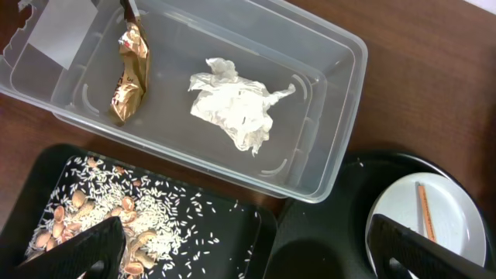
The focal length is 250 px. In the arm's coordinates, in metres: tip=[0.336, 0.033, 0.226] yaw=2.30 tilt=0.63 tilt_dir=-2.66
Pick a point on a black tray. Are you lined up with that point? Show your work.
Black tray: at (319, 244)
Spot straight below the gripper: (215, 192)
Offset right in the picture ~ 0.143 m
Offset up in the picture ~ -0.071 m
Picture right, in the arm's axes = (cos(yaw), sin(yaw)) = (cos(2.30), sin(2.30)) = (-0.666, 0.746)
Picture up, in the arm's axes = (-sin(yaw), cos(yaw)) = (-0.746, -0.666)
Move = offset right * picture right + offset up * picture up = 0.143 * (-0.666, 0.746) + (-0.071) * (-0.746, -0.666) = (-0.042, 0.154) m
Goal = tip + move = (0.336, 0.033) + (-0.042, 0.154) = (0.294, 0.187) m
Distance to move = sqrt((-0.042)**2 + 0.154**2) = 0.160 m
Lined up (within 0.02 m)? 0.160 >= 0.02, so no
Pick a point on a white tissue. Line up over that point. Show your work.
White tissue: at (235, 100)
Spot straight below the gripper: (215, 192)
Offset right in the picture ~ 0.017 m
Offset up in the picture ~ 0.109 m
Picture right, in the arm's axes = (cos(yaw), sin(yaw)) = (cos(2.30), sin(2.30)) = (-0.666, 0.746)
Picture up, in the arm's axes = (-sin(yaw), cos(yaw)) = (-0.746, -0.666)
Move = offset right * picture right + offset up * picture up = 0.017 * (-0.666, 0.746) + 0.109 * (-0.746, -0.666) = (-0.093, -0.060) m
Goal = tip + move = (0.336, 0.033) + (-0.093, -0.060) = (0.243, -0.027) m
Distance to move = sqrt((-0.093)**2 + (-0.060)**2) = 0.111 m
Lined up before moving (within 0.02 m)? 0.111 >= 0.02, so no
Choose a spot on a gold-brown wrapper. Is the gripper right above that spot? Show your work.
Gold-brown wrapper: at (129, 93)
Spot straight below the gripper: (215, 192)
Offset right in the picture ~ -0.104 m
Offset up in the picture ~ 0.115 m
Picture right, in the arm's axes = (cos(yaw), sin(yaw)) = (cos(2.30), sin(2.30)) = (-0.666, 0.746)
Picture up, in the arm's axes = (-sin(yaw), cos(yaw)) = (-0.746, -0.666)
Move = offset right * picture right + offset up * picture up = -0.104 * (-0.666, 0.746) + 0.115 * (-0.746, -0.666) = (-0.017, -0.154) m
Goal = tip + move = (0.336, 0.033) + (-0.017, -0.154) = (0.319, -0.121) m
Distance to move = sqrt((-0.017)**2 + (-0.154)**2) = 0.155 m
Lined up (within 0.02 m)? 0.155 >= 0.02, so no
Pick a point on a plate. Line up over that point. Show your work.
Plate: at (457, 219)
Spot straight below the gripper: (215, 192)
Offset right in the picture ~ 0.364 m
Offset up in the picture ~ -0.043 m
Picture right, in the arm's axes = (cos(yaw), sin(yaw)) = (cos(2.30), sin(2.30)) = (-0.666, 0.746)
Picture up, in the arm's axes = (-sin(yaw), cos(yaw)) = (-0.746, -0.666)
Move = offset right * picture right + offset up * picture up = 0.364 * (-0.666, 0.746) + (-0.043) * (-0.746, -0.666) = (-0.210, 0.300) m
Goal = tip + move = (0.336, 0.033) + (-0.210, 0.300) = (0.126, 0.333) m
Distance to move = sqrt((-0.210)**2 + 0.300**2) = 0.366 m
Lined up before moving (within 0.02 m)? 0.366 >= 0.02, so no
